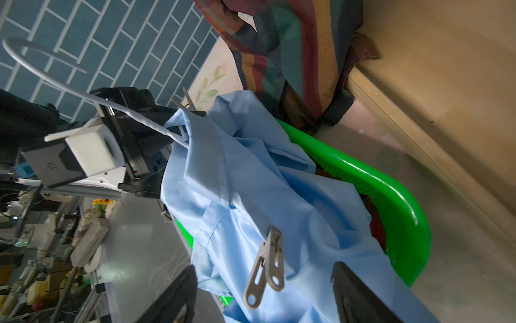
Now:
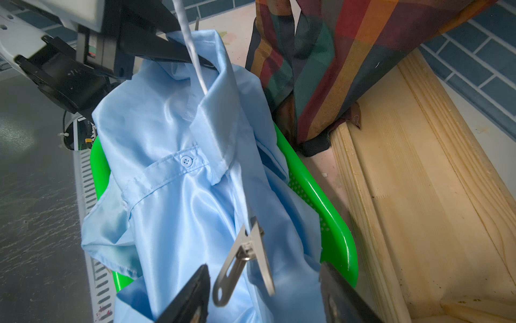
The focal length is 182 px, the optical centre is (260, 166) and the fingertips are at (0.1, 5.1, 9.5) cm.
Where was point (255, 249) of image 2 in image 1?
[266, 255]
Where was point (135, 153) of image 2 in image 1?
[193, 210]
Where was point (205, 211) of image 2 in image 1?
[252, 230]
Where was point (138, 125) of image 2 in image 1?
[187, 189]
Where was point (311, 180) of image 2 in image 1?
[337, 152]
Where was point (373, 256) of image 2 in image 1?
[455, 189]
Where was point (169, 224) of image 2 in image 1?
[233, 250]
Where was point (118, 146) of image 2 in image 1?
[182, 211]
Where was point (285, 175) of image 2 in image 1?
[307, 163]
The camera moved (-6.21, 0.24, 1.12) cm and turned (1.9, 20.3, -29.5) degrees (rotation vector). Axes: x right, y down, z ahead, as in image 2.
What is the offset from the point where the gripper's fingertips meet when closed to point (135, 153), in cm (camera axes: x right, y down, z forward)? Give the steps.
Same point in image 1: (193, 210)
Lens distortion: small, but non-square pixels can throw off triangulation
Estimated depth ~ 20.1 cm
Right of the camera = (x - centre x) * depth / focal length = (135 - 260) * 20.1 / 182 = -13.8 cm
Down from the camera = (y - centre y) * depth / focal length = (153 - 166) * 20.1 / 182 = -1.4 cm
From the fingertips = (right, down, depth) - fingertips = (-13.8, -1.4, 20.1) - (0.1, 5.1, 9.5) = (-13.9, -6.5, 10.6) cm
Between the fingers? no
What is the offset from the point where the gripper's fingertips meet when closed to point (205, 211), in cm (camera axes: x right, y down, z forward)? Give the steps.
Same point in image 1: (252, 230)
Lens distortion: small
Without the rotation = (252, 230) rotated by (-1.9, -20.3, 29.5) degrees = (148, 213)
Shift in x = 148 - 205 = -57 px
Pixels from centre = 148 - 260 = -112 px
Depth = (focal length * move right - pixels from centre * move ahead) / shift = (182 * (-6.21) - (-112) * 1.12) / (-57) = (-1130.22 - (-125.44)) / (-57) = -1004.78 / (-57) = 17.6 cm
Right of the camera ~ -5.3 cm
Down from the camera ~ 4.0 cm
From the fingertips = (right, down, depth) - fingertips = (-5.3, 4.0, 17.6) - (0.1, 5.1, 9.5) = (-5.4, -1.1, 8.1) cm
Between the fingers? no
